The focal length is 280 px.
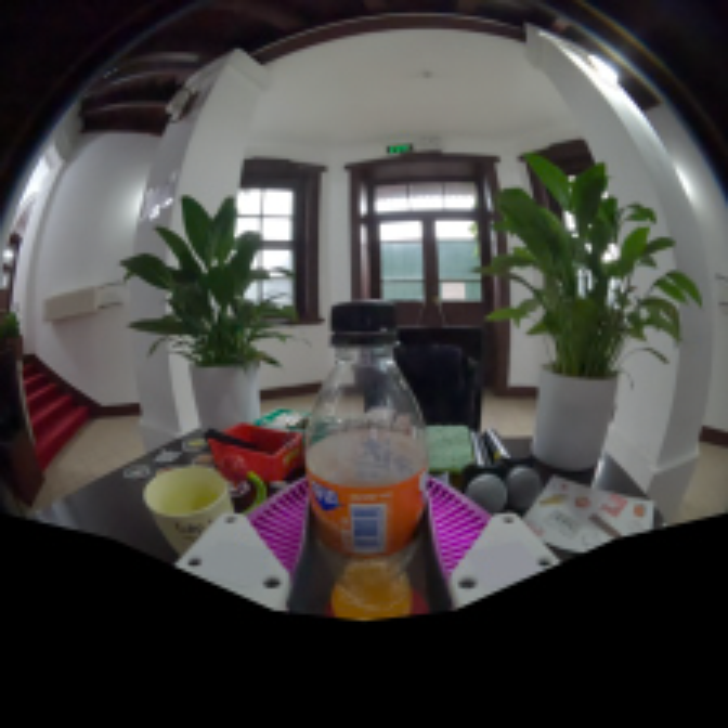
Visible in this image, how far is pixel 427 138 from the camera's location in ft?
8.824

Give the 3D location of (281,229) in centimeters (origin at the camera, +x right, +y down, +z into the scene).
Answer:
(-107.4, -169.0, 321.0)

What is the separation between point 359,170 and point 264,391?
298.7cm

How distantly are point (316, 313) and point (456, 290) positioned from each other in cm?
177.0

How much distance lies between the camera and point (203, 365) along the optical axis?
53.2 centimetres

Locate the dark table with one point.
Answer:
(99, 521)

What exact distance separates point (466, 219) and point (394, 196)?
0.987 metres

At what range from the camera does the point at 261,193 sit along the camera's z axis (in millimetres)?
2922

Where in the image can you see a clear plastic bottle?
(365, 456)

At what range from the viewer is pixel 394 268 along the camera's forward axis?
3501mm

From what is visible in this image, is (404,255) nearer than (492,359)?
No

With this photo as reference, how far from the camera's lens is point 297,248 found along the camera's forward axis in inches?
130.74

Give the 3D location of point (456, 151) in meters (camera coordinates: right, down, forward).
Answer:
(1.120, -2.607, 2.628)

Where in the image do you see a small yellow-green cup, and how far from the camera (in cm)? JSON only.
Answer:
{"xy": [190, 498], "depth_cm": 24.4}

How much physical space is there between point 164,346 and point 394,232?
10.265 feet

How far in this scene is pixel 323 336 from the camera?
3566mm

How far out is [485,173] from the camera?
261.3cm

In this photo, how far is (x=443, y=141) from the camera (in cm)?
263.9

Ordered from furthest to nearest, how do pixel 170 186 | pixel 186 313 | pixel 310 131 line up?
pixel 310 131
pixel 170 186
pixel 186 313

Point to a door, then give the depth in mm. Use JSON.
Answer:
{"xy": [424, 245], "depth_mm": 3327}

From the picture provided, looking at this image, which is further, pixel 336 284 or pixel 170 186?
pixel 336 284
